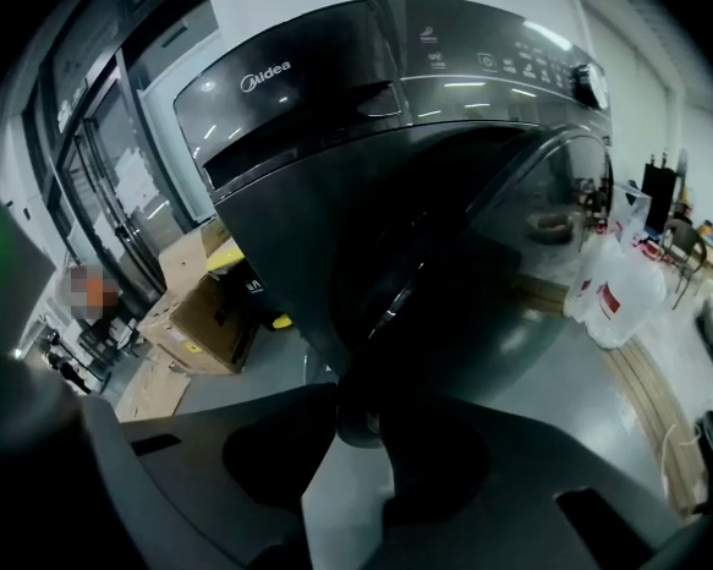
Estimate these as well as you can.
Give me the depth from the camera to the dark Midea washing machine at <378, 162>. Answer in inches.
5.5 in
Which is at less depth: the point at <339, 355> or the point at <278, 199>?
the point at <278, 199>
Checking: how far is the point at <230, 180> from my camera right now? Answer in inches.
5.7 in
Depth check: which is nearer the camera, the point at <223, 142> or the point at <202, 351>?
the point at <223, 142>
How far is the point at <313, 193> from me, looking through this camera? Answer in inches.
6.2 in
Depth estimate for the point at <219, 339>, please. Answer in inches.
31.9 in
